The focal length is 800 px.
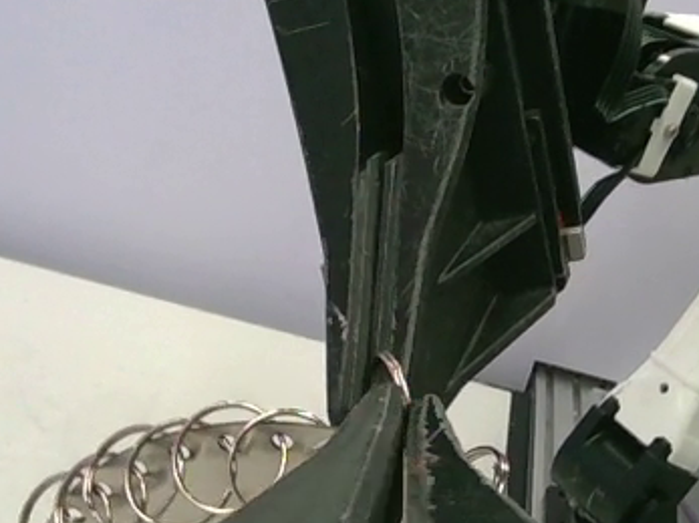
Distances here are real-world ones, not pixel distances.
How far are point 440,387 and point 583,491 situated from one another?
0.381 metres

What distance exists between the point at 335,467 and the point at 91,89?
80.9 cm

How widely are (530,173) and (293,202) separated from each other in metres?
0.645

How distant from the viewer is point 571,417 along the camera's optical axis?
78.4 centimetres

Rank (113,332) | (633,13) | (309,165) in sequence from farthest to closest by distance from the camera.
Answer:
(113,332) → (633,13) → (309,165)

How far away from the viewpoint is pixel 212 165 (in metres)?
0.843

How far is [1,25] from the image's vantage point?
0.839 metres

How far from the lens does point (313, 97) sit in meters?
0.200

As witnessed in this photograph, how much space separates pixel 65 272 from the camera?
934mm

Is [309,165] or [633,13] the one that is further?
[633,13]

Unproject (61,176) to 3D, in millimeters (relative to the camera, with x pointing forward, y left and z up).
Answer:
(889, 305, 90)

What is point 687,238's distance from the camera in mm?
754

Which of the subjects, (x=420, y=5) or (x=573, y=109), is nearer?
(x=420, y=5)

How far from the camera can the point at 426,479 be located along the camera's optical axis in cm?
9.6

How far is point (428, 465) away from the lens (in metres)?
0.101

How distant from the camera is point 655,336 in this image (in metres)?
0.801

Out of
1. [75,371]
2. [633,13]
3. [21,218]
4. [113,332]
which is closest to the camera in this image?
[633,13]

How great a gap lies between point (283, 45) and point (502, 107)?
0.057 m

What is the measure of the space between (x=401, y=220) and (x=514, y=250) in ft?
0.136

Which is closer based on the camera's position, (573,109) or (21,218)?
(573,109)

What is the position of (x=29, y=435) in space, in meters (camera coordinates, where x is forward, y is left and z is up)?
(0.637, 0.249, -0.137)

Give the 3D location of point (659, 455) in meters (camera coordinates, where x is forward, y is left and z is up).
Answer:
(0.480, -0.198, -0.123)

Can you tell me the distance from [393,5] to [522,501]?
0.551 metres
